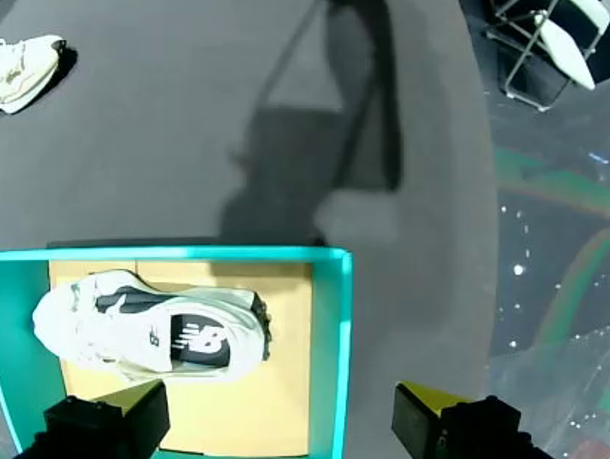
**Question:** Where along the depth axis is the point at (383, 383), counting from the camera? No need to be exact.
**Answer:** Close to 38 centimeters.

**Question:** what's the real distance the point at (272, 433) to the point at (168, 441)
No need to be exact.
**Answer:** It comes to 15 centimeters.

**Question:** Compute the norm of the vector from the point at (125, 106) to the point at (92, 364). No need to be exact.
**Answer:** roughly 32 centimeters

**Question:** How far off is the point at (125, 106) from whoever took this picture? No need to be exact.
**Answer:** Maybe 35 centimeters.

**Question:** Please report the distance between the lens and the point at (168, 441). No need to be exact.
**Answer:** It's about 33 centimeters away.

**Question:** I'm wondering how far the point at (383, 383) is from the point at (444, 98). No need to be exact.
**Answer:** Estimated: 42 centimeters.

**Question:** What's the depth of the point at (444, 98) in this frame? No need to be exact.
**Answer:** Its depth is about 41 centimeters.

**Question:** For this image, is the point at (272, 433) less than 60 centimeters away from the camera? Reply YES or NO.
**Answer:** YES

